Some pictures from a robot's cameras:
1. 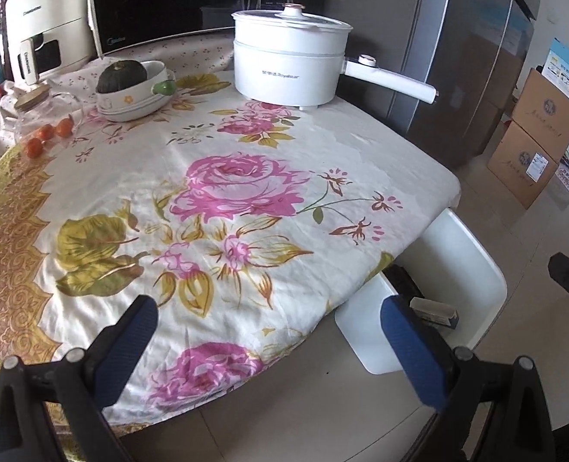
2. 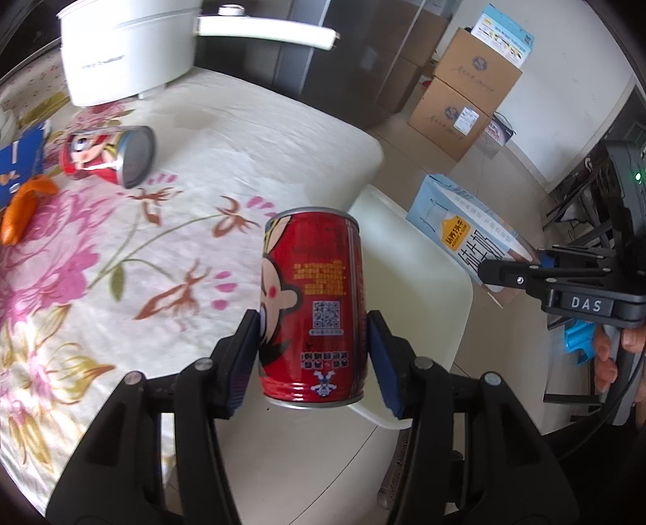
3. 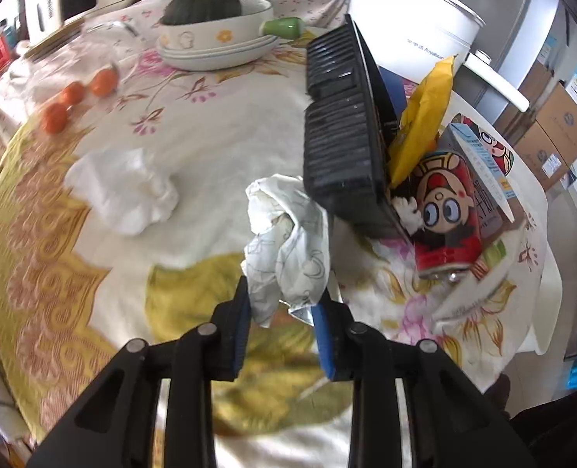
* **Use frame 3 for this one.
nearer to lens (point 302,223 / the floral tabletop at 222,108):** point 302,223
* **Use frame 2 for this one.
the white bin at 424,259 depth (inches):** 12.0
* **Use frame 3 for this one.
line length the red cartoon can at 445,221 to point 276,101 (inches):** 7.5
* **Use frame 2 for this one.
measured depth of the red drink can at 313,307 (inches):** 3.7
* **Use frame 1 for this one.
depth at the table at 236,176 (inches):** 13.2
